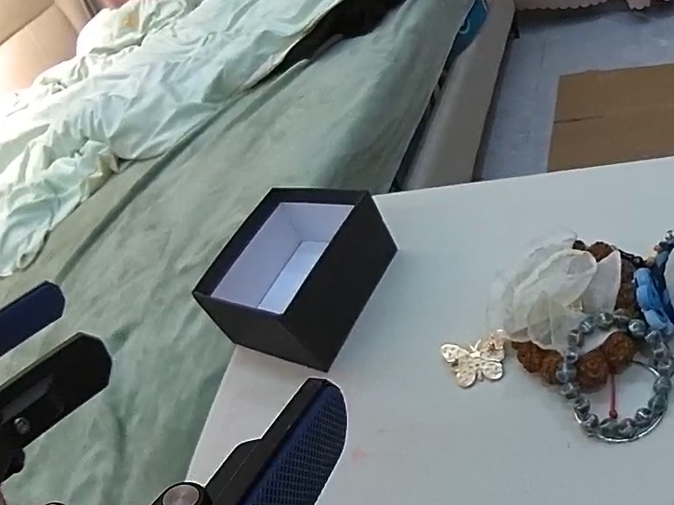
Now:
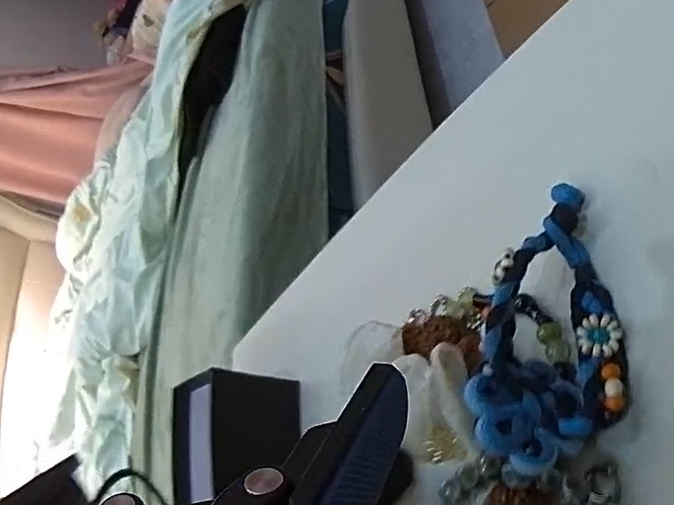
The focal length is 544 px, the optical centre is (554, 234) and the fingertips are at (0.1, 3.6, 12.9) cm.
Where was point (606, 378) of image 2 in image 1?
out of view
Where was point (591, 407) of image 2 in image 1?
out of view
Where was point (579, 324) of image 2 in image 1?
out of view
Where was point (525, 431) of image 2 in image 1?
[659, 307]
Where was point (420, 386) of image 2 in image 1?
[584, 273]
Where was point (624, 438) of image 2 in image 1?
out of view
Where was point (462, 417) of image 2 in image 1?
[616, 290]
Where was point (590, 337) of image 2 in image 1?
out of view
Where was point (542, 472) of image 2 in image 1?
[655, 330]
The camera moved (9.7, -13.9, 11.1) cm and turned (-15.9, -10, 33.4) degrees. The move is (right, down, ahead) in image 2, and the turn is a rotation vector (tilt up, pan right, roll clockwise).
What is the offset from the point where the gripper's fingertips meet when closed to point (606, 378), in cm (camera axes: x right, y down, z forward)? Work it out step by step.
Match in image 1: out of view, so can't triangulate
Depth by eye ≈ 15.6 cm
Right of the camera = (x − centre x) × depth ÷ focal length = (606 − 554) × 15.6 ÷ 544 = 1.5 cm
Down from the camera = (y − centre y) × depth ÷ focal length = (378 − 234) × 15.6 ÷ 544 = 4.1 cm
Offset = (right, down, depth) − fingertips = (1.5, 4.1, 15.6) − (0.1, 3.6, 12.9) = (1.4, 0.5, 2.7) cm
If I closed now, would that point be between the fingertips? no
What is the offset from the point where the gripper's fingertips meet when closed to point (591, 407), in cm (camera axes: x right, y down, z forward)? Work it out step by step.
Match in image 1: out of view, so can't triangulate
Depth by eye ≈ 15.1 cm
Right of the camera ≈ 1.1 cm
Down from the camera ≈ 5.0 cm
Offset = (right, down, depth) − fingertips = (1.1, 5.0, 15.1) − (0.1, 3.6, 12.9) = (1.0, 1.4, 2.2) cm
If I closed now, would that point be between the fingertips? no
